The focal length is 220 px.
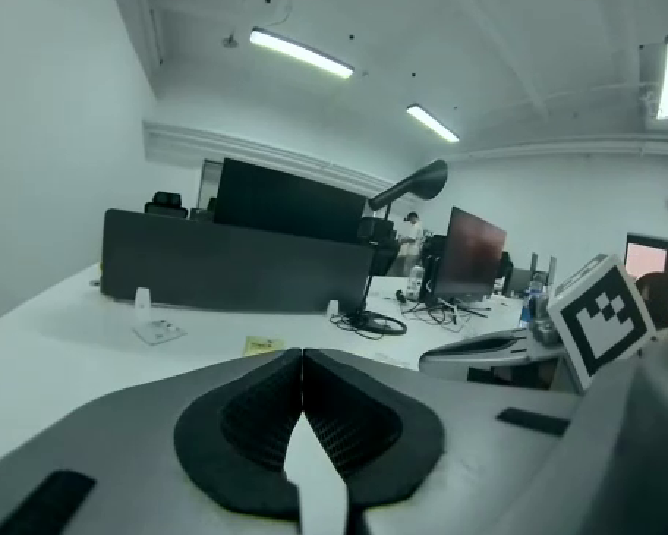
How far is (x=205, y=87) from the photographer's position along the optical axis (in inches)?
88.24

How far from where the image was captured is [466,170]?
3736 millimetres

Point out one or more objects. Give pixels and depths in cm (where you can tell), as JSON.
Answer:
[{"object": "white table", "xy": [52, 359]}, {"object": "clear packet", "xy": [158, 333]}, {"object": "dark partition", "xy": [235, 264], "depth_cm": 56.4}, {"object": "yellow packet", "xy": [264, 343], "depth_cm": 49.0}, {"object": "monitor", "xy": [473, 254], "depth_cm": 94.1}]

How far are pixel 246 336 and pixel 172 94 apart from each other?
3.679 m

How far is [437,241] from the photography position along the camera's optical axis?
96.83 inches

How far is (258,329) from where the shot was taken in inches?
22.07

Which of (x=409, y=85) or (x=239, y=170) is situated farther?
(x=409, y=85)

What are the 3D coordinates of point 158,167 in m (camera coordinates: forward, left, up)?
(2.447, 2.583, 1.448)

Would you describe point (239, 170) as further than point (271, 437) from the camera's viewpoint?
Yes

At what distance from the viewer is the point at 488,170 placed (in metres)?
3.427

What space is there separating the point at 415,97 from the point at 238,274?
3878mm

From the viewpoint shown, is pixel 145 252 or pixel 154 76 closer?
pixel 145 252

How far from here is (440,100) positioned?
2835 mm

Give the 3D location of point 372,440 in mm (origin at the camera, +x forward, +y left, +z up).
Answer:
(69, -15, -61)

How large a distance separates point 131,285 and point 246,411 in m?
0.613

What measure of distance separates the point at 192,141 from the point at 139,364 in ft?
10.905

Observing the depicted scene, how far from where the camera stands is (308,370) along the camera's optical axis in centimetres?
10.4

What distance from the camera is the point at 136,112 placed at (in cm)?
157.5
